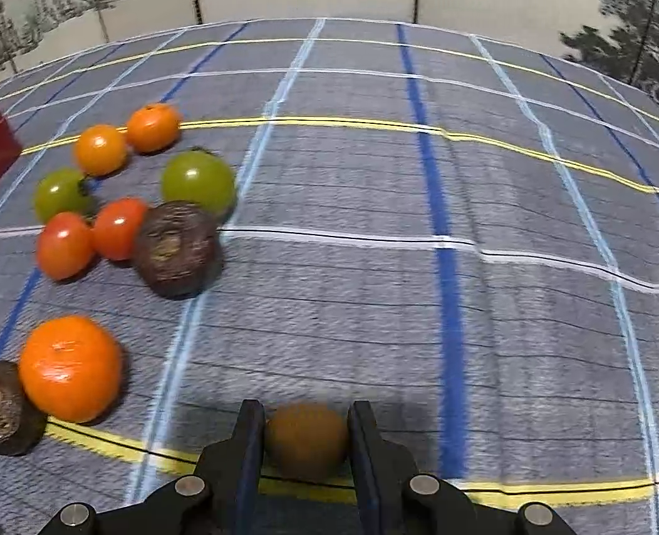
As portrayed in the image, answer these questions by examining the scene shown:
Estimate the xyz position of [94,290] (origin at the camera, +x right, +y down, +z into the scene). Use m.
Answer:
(-0.113, 0.008, 0.160)

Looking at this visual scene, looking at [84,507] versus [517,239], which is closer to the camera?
[84,507]

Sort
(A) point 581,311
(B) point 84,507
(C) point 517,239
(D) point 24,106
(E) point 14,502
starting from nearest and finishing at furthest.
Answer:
(B) point 84,507 → (E) point 14,502 → (A) point 581,311 → (C) point 517,239 → (D) point 24,106

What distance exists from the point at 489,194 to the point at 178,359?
0.179 meters

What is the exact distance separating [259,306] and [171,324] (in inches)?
1.49

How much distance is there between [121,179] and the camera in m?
0.216

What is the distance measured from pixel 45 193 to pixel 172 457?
15.7 cm

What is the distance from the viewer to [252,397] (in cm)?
12.8

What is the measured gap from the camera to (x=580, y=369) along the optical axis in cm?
13.3

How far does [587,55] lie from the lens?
583mm

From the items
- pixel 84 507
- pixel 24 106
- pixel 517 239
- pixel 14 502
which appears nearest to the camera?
pixel 84 507

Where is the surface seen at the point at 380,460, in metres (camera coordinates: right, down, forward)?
(0.013, 0.047, 0.085)

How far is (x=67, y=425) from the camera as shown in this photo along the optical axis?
116 mm

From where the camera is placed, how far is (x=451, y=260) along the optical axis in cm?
16.9

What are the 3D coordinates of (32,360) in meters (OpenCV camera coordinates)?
(-0.104, 0.030, 0.102)

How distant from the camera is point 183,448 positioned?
11.5 cm

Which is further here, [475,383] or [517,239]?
[517,239]

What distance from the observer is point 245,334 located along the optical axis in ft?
0.476

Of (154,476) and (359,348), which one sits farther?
(359,348)

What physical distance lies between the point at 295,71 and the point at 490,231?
9.31 inches

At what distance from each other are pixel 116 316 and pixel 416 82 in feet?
0.959

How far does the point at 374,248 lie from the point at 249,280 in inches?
2.27

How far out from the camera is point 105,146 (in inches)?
8.04
